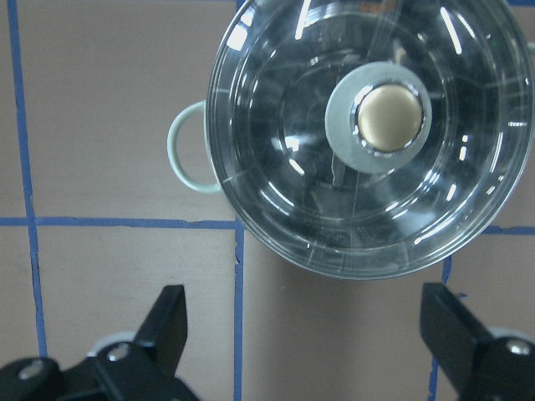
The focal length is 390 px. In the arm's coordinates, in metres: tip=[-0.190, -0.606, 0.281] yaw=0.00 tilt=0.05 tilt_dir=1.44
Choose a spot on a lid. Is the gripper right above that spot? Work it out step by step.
Lid: pixel (370, 123)
Going straight down, the gripper lands at: (289, 195)
Gap right in the image ~ 0.045 m
Gap up in the image ~ 0.070 m
Image right, in the arm's axes = (cos(yaw), sin(yaw)) = (cos(0.00), sin(0.00)) = (1.000, 0.000)
Image up, in the arm's axes = (-sin(yaw), cos(yaw)) = (0.000, 1.000)
Move = gap right * image right + gap up * image up = 0.045 * (1.000, 0.000) + 0.070 * (0.000, 1.000) = (0.045, 0.070) m
New position = tip + move = (-0.190, -0.606) + (0.045, 0.070) = (-0.145, -0.536) m
Length of the move = sqrt(0.045**2 + 0.070**2) = 0.083 m
Lined up (within 0.02 m)? 0.083 >= 0.02, so no
